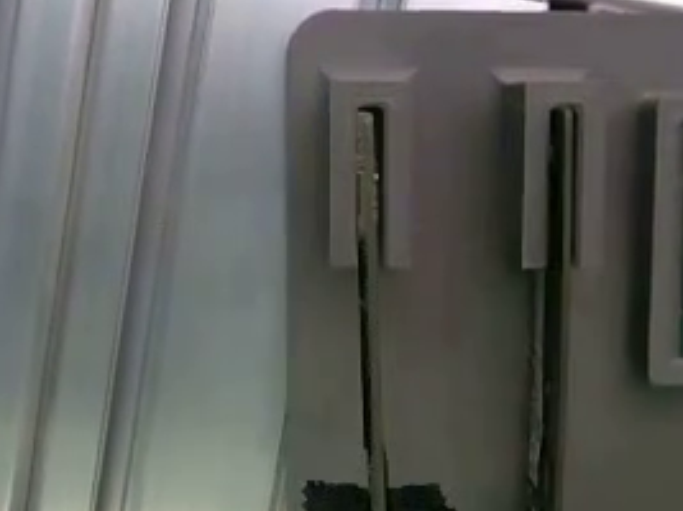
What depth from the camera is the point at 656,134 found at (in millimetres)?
198

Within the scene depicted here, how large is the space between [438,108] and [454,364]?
53 millimetres

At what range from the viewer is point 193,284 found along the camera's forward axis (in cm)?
21.8

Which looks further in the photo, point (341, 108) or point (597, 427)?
point (597, 427)

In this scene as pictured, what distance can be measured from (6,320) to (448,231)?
0.098 metres

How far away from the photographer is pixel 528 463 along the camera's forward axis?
8.38 inches

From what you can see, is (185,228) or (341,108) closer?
(341,108)

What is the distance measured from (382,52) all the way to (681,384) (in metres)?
0.090

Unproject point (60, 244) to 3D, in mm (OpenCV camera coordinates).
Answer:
(-61, -3, 219)

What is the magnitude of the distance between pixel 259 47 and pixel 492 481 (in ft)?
0.342

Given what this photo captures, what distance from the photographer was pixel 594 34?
205mm

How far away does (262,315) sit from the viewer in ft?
0.716

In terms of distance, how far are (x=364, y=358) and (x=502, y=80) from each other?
63 millimetres

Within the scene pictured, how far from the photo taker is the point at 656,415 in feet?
0.704

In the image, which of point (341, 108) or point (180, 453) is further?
point (180, 453)

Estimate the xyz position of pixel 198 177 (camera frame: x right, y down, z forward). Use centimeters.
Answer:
(-3.1, -1.7, 21.5)

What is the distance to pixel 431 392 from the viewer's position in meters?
0.213

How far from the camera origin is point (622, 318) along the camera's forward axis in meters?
0.211

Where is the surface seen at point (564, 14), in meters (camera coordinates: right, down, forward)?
(0.046, -0.050, 0.205)

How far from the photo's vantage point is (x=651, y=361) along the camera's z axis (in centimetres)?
20.3

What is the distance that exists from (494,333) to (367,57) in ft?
0.207
